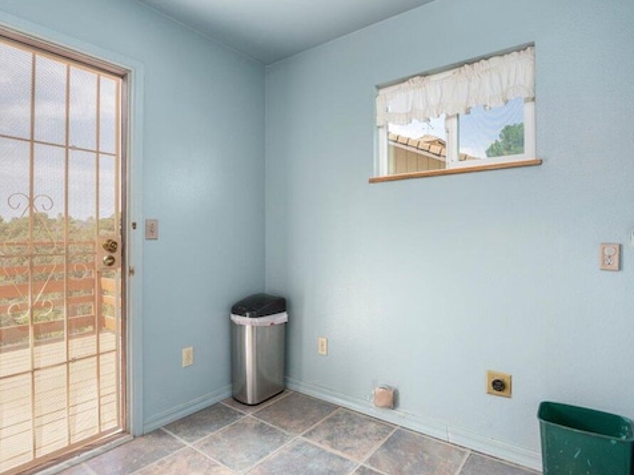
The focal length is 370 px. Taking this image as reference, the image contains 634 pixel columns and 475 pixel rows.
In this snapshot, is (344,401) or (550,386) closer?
(550,386)

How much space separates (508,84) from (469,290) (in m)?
1.05

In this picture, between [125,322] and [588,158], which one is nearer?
[588,158]

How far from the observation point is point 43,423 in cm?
184

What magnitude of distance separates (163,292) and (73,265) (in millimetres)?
451

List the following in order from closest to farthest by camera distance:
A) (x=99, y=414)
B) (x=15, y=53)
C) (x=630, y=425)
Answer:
(x=630, y=425) → (x=15, y=53) → (x=99, y=414)

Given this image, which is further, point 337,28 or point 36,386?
point 337,28

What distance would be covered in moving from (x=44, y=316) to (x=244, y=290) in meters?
1.12

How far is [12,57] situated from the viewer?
5.62 feet

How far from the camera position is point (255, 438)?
2025 mm

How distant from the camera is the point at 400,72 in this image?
2.11 m

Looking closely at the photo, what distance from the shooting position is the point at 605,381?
1.54 m

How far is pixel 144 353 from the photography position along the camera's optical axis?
6.90 ft

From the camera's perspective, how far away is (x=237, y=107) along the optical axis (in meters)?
2.57

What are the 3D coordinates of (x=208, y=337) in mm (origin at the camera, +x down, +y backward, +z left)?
(630, -2414, 679)

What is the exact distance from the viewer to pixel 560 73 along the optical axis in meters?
1.62

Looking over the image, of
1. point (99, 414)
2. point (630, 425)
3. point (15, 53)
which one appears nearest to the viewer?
point (630, 425)

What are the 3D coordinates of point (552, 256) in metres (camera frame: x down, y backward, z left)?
(0.09, -1.66, -1.08)

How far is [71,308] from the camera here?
6.32ft

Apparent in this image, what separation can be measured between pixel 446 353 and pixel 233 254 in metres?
1.47

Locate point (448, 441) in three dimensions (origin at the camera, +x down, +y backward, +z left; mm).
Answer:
(1066, -1944, -692)

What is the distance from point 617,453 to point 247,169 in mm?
2427

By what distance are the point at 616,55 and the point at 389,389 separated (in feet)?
6.43
